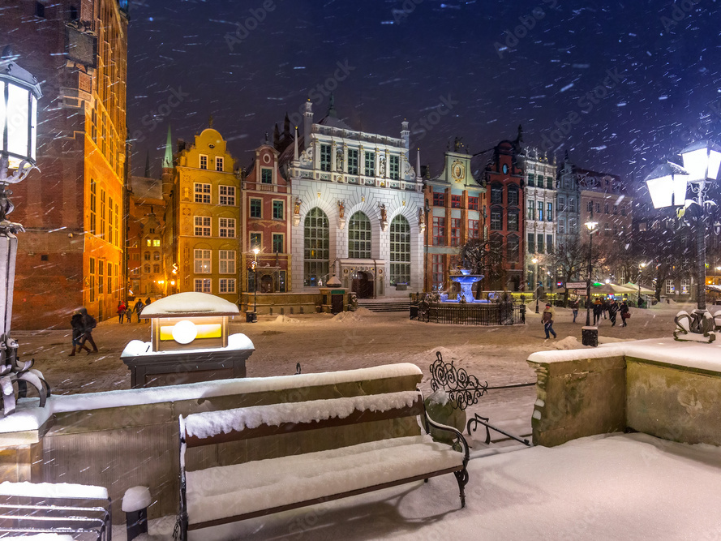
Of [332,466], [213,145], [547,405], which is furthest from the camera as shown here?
[213,145]

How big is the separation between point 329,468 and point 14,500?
241cm

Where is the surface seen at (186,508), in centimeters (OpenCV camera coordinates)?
(-132, 180, 302)

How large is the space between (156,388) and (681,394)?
6293 mm

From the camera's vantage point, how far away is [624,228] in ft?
177

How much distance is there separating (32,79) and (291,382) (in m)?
3.71

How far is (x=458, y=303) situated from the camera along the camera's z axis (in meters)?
24.9

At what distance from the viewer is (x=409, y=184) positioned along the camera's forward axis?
42.1m

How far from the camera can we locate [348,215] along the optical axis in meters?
39.3

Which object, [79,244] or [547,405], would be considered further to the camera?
[79,244]

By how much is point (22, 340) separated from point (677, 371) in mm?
21520

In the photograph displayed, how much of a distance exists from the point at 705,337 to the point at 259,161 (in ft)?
112

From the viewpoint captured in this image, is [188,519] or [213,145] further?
[213,145]

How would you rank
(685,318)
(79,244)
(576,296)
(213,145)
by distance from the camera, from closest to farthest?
1. (685,318)
2. (79,244)
3. (576,296)
4. (213,145)

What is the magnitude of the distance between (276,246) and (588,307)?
1024 inches

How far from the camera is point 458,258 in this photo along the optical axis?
44.0 m

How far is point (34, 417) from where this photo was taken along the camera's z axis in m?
3.09

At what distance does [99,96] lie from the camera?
23.9 meters

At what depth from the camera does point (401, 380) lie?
470cm

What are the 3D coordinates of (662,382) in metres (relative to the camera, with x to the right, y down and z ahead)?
(4.03, 1.50, 5.45)

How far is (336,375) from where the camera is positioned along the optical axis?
442 cm

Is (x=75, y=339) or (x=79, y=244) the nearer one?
(x=75, y=339)

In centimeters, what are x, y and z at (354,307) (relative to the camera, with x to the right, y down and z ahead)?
(-45, 276, 2994)
